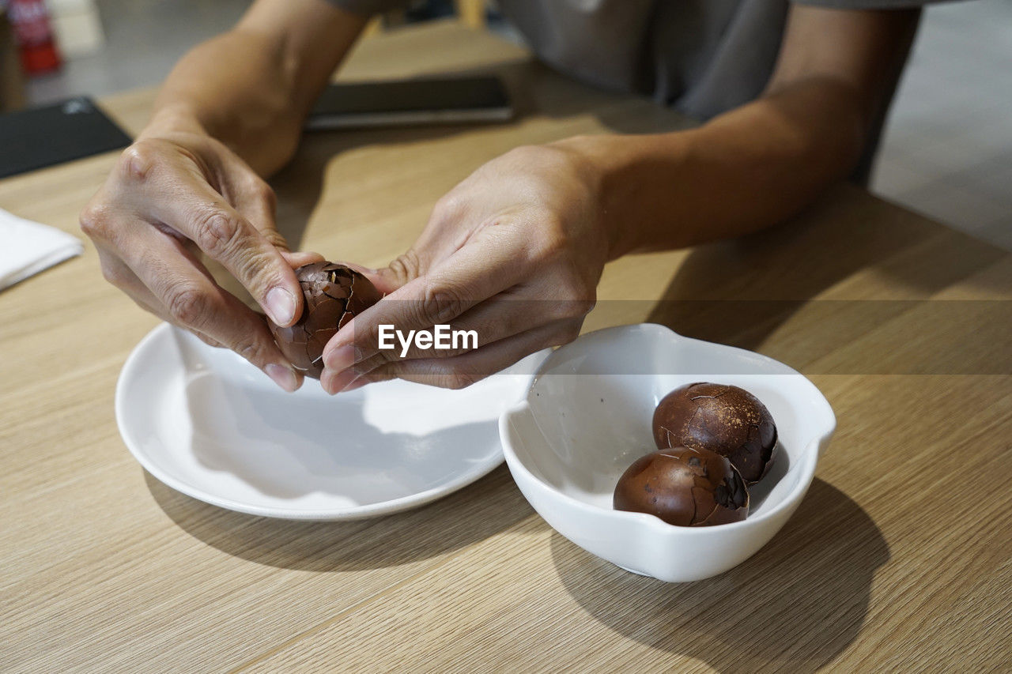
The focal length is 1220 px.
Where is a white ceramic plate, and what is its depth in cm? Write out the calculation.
Pixel: (303, 433)
Opposite edges: (118, 418), (501, 451)
Size in the image = sqrt((501 - 118)^2 + (451 - 418)^2) = 384 px
Physical size ≈ 17.7 cm
Distance = focal length * physical size / size in the image = 1220 * 17.7 / 384 = 56.2 cm
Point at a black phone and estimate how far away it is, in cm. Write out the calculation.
Pixel: (411, 103)
Opposite edges: (310, 114), (508, 97)
Size in the image = sqrt((508 - 310)^2 + (114 - 97)^2) = 199 px
Physical size ≈ 13.8 cm
Distance = focal length * physical size / size in the image = 1220 * 13.8 / 199 = 84.6 cm
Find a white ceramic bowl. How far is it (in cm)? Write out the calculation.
Pixel: (617, 430)
Opposite edges: (499, 430), (817, 457)
Size in the image = sqrt((817 - 499)^2 + (457 - 430)^2) = 319 px
Physical size ≈ 13.2 cm
Distance = focal length * physical size / size in the image = 1220 * 13.2 / 319 = 50.5 cm
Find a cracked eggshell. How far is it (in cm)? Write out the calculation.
Pixel: (684, 487)
Opposite edges: (618, 482), (748, 494)
Size in the image = sqrt((748 - 618)^2 + (494 - 482)^2) = 131 px
Physical size ≈ 4.8 cm
Distance = focal length * physical size / size in the image = 1220 * 4.8 / 131 = 44.7 cm
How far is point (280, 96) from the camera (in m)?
0.791
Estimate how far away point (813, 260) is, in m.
0.662
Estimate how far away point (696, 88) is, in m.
0.900
